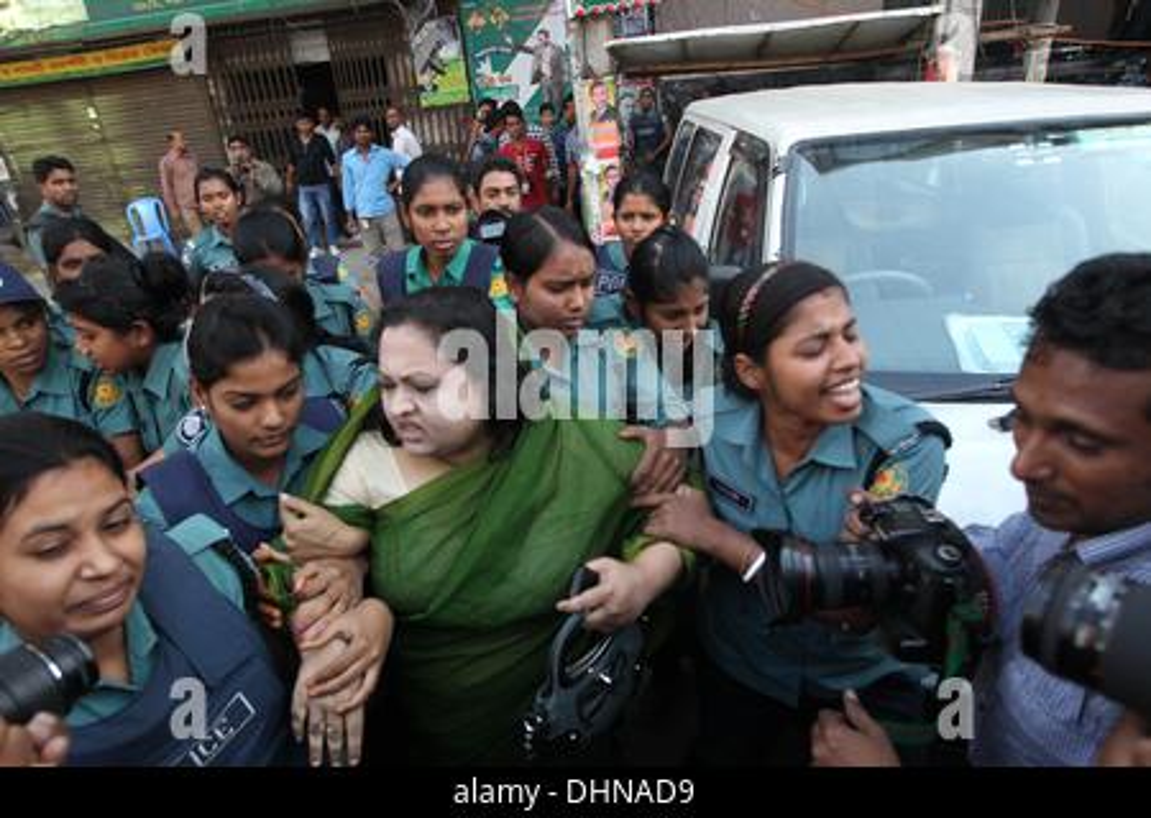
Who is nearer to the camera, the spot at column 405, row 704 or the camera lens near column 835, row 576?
The camera lens near column 835, row 576.
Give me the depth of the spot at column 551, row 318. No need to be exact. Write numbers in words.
One hundred ninety-eight centimetres.
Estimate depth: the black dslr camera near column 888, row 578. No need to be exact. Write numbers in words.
One hundred twenty-four centimetres.
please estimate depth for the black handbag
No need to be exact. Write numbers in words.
One hundred forty-three centimetres.
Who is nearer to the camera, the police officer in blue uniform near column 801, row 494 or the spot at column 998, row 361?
The police officer in blue uniform near column 801, row 494.
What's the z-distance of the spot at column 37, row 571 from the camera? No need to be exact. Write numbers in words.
One hundred eighteen centimetres.
